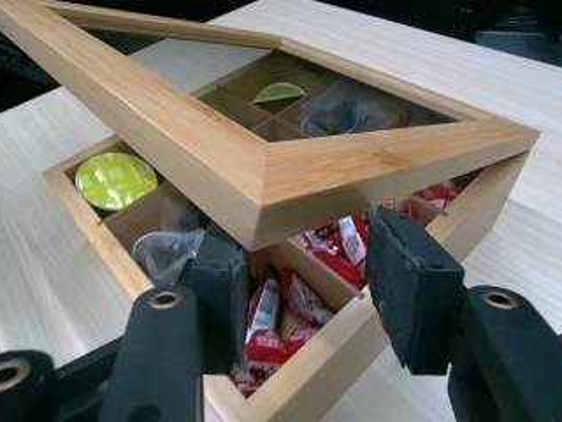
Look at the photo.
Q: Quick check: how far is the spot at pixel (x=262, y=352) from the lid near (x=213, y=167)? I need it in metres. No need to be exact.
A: 0.14 m
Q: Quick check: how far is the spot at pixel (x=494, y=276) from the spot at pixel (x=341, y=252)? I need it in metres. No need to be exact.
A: 0.13 m
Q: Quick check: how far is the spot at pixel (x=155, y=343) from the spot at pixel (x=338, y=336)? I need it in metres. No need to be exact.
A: 0.12 m
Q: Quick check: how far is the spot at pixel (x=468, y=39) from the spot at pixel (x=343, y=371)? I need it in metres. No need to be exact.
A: 1.91 m
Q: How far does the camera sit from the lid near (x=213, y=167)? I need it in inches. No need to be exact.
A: 3 in
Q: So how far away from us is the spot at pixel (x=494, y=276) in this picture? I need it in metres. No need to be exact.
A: 0.26 m
